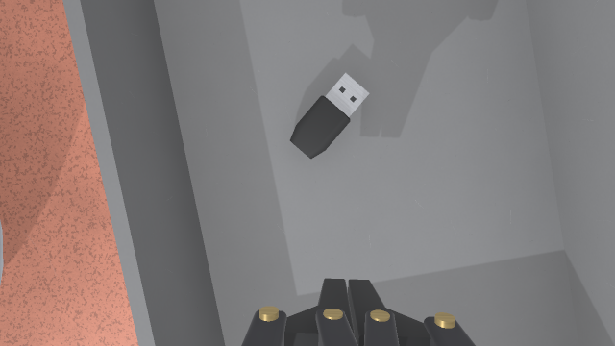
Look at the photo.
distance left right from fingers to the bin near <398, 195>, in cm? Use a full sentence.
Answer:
The off-center distance of the bin near <398, 195> from the gripper centerline is 2.3 centimeters to the right.
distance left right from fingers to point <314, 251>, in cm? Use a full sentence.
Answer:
The off-center distance of point <314, 251> from the gripper centerline is 1.0 centimeters to the left.
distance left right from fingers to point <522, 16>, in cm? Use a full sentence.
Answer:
The off-center distance of point <522, 16> from the gripper centerline is 6.8 centimeters to the right.
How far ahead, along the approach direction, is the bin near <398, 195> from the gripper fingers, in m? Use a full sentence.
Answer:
Along where the gripper points, the separation between its tips and the bin near <398, 195> is 0.036 meters.
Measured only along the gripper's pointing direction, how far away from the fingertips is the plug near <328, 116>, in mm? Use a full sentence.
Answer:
For the fingertips to be even with the plug near <328, 116>, the arm must advance 28 millimeters.
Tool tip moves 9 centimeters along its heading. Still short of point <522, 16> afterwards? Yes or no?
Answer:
no
